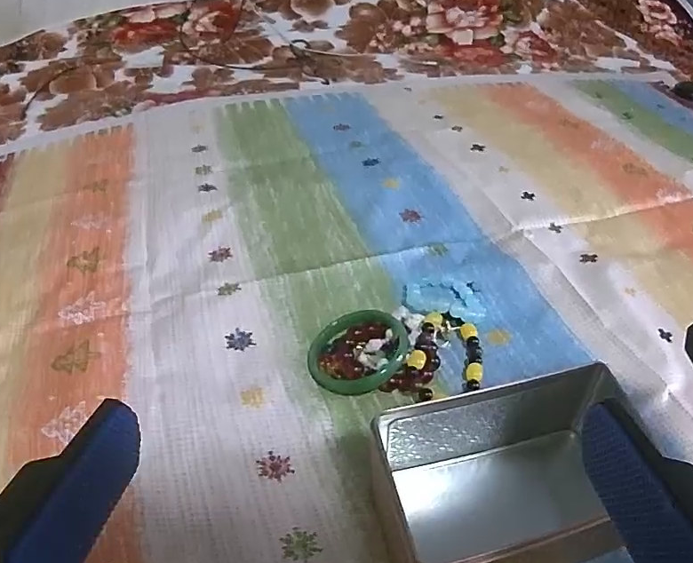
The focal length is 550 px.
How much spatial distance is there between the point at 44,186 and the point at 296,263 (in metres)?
0.36

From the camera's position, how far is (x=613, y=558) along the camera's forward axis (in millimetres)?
261

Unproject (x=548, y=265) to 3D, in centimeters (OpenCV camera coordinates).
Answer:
(18.5, -1.4, 47.6)

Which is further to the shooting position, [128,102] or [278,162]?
[128,102]

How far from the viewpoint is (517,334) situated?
416mm

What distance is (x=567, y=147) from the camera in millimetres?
672

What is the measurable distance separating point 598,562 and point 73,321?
427mm

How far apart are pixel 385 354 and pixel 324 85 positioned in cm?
57.4

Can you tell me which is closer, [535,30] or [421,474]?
[421,474]

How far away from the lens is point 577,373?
0.952 feet

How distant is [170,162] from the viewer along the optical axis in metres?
0.64

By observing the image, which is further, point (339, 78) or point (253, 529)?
point (339, 78)

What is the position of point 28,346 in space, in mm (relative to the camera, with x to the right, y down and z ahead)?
(-263, 57, 397)

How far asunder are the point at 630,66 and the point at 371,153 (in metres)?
0.75

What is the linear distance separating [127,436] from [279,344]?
0.30 m

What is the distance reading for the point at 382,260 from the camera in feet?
1.59

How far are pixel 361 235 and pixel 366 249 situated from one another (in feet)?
0.07

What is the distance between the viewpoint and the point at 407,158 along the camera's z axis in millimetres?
637

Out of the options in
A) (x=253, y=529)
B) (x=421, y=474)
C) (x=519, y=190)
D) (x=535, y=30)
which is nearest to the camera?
(x=253, y=529)

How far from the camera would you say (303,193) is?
1.894 ft

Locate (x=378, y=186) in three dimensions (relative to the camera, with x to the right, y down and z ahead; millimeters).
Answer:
(34, -104, 587)

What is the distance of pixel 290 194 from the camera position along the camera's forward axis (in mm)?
574

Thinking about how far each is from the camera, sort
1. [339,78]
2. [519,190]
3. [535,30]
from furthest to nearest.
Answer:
[535,30] → [339,78] → [519,190]
